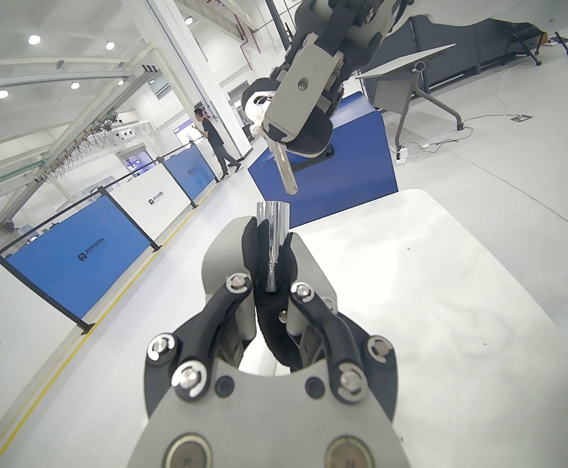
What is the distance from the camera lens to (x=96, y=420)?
126.6 centimetres

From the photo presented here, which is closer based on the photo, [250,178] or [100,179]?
[250,178]

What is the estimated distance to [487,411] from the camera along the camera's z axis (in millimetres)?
191

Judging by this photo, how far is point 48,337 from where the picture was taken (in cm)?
242.6

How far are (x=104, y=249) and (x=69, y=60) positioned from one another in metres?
3.39

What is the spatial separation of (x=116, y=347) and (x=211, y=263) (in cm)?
242.1

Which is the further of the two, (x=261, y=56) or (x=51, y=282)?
(x=261, y=56)

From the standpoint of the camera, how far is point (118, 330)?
6.837 ft

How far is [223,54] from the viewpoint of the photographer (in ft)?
17.98

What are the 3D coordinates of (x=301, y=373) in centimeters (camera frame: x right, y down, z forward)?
(0.9, 4.1, 6.3)

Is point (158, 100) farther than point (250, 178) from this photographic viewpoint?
Yes

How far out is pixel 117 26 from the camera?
3568 millimetres

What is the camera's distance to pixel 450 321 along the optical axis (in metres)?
0.28

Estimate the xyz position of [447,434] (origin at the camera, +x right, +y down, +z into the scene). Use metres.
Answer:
(0.182, 0.202, 0.194)

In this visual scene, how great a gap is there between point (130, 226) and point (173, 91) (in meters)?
3.69

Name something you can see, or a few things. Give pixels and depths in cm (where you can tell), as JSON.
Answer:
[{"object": "lock", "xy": [272, 235], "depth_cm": 12.2}, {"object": "key", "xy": [284, 171]}]

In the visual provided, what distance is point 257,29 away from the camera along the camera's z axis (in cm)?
533.6

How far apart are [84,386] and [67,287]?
6.220 ft
